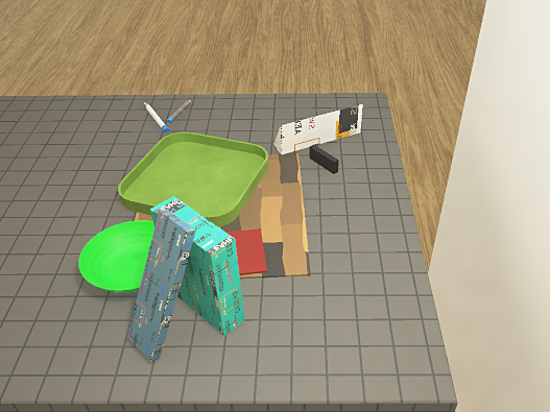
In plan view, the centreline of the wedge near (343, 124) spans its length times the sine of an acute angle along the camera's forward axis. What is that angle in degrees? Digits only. 24
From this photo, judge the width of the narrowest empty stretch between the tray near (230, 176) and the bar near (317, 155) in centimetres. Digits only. 7.3
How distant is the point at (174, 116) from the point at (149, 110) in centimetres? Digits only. 5.6
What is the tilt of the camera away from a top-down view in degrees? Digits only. 51
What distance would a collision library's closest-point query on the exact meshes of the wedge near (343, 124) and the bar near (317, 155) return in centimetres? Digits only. 2.5
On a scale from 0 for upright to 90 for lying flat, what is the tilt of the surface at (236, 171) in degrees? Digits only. 90
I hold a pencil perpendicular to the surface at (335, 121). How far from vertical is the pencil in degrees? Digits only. 90
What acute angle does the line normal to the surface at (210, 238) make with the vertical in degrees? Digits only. 0
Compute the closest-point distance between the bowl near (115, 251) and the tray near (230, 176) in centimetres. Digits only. 4.3
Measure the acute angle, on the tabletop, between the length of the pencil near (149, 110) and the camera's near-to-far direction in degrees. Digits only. 27
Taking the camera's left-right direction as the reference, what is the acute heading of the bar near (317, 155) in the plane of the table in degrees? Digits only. 52
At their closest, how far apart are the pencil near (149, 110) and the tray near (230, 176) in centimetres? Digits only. 4.7
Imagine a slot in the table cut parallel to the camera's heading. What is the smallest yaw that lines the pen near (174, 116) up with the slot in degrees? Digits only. 24
